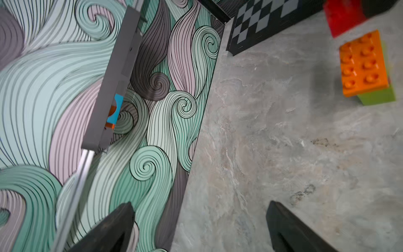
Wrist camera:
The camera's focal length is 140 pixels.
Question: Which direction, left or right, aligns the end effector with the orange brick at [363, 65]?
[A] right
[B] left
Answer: [A]

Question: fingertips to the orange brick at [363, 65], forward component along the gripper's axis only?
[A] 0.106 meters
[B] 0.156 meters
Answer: [A]

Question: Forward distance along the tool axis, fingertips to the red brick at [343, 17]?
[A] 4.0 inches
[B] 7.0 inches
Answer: [A]

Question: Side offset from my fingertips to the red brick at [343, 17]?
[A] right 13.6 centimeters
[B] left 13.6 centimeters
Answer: [A]

